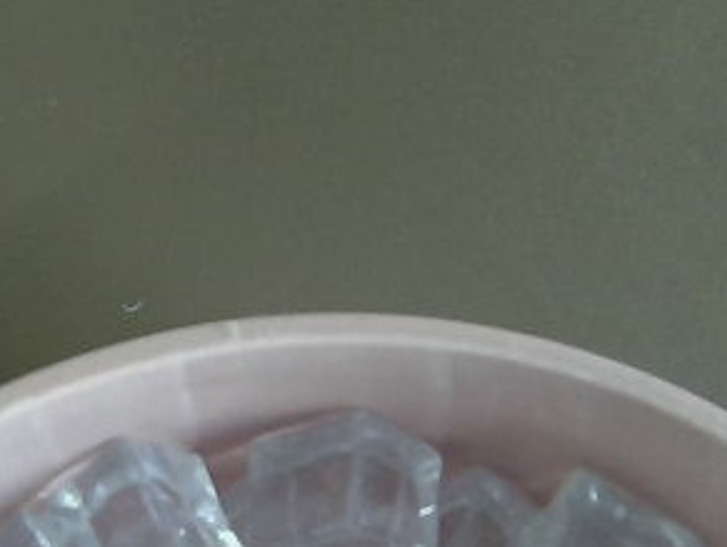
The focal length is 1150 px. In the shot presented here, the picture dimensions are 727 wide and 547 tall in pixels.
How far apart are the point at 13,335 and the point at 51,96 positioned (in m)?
0.05

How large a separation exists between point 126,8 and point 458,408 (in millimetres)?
123

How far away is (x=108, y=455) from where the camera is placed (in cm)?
17.2

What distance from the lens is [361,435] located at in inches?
7.06

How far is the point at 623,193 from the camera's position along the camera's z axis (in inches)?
10.12

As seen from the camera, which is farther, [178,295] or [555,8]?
[555,8]

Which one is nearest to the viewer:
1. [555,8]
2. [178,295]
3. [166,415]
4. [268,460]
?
[166,415]

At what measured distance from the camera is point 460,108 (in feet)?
0.83

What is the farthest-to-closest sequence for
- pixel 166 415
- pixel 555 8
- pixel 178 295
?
1. pixel 555 8
2. pixel 178 295
3. pixel 166 415

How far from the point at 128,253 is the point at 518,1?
0.330 ft

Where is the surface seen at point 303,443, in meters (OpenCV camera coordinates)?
(-0.010, 0.027, 0.183)

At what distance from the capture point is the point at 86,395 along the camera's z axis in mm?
137

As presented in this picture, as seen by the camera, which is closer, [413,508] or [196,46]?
[413,508]

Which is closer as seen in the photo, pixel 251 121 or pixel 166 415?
pixel 166 415

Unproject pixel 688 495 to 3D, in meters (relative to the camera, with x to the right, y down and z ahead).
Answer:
(0.046, 0.032, 0.167)

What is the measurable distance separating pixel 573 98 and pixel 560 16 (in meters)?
0.02

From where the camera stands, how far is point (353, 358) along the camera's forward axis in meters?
0.14

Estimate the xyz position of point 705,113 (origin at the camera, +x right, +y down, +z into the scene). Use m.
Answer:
(0.074, -0.034, 0.263)

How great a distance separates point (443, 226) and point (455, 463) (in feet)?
0.25

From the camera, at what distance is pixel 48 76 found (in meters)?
0.24

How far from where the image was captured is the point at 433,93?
252 mm

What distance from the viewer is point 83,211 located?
0.23 meters
